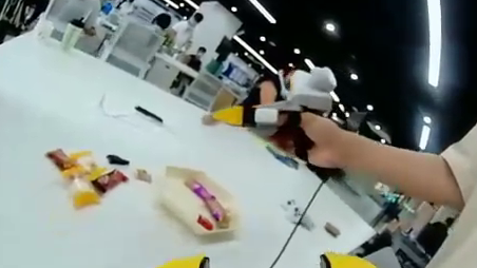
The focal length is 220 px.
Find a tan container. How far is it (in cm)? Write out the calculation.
Position in the image: (195, 201)
Opposite edges: (162, 175), (237, 231)
Apparent span = √((237 − 162)² + (231 − 175)²) = 94 px
Physical span ≈ 21.2 cm
Distance = focal length × physical span / apparent span = 220 × 21.2 / 94 = 49.6 cm
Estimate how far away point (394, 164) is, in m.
0.30
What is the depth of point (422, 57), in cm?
239.4
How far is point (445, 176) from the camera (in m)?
0.27
